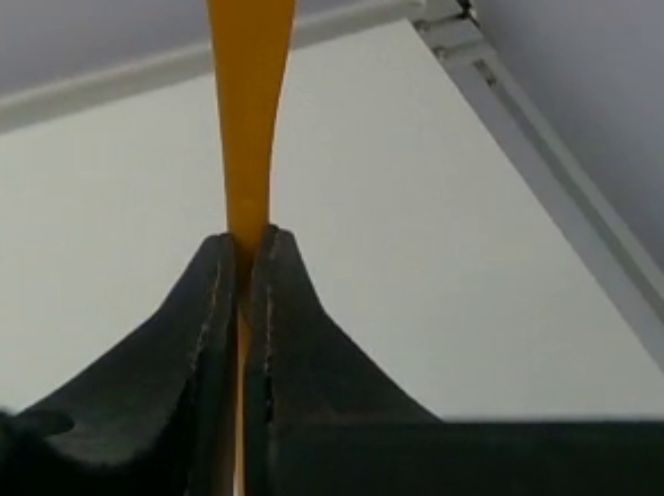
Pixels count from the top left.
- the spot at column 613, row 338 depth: 46.0 cm.
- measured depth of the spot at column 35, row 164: 52.1 cm.
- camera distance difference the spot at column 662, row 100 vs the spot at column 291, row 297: 37.1 cm.
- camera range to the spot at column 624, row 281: 49.7 cm.
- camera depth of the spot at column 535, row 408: 43.8 cm.
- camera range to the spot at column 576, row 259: 48.6 cm.
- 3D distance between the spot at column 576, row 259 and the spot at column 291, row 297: 39.6 cm.
